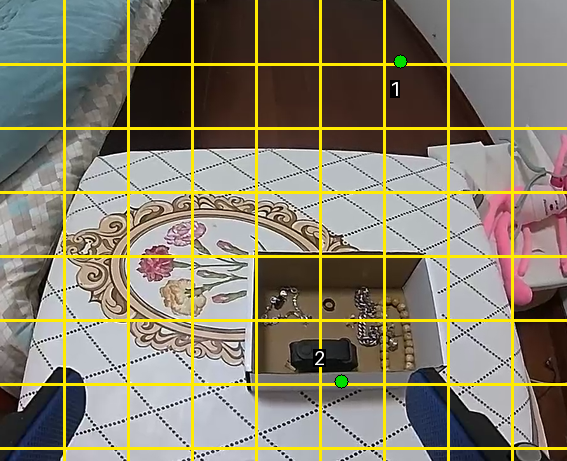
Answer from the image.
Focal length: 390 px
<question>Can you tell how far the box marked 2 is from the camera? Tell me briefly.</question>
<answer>About 12.9 in from the camera.</answer>
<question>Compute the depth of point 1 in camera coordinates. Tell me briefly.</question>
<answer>About 62.8 in from the camera.</answer>
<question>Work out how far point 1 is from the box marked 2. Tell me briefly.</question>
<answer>roughly 64.0 in</answer>
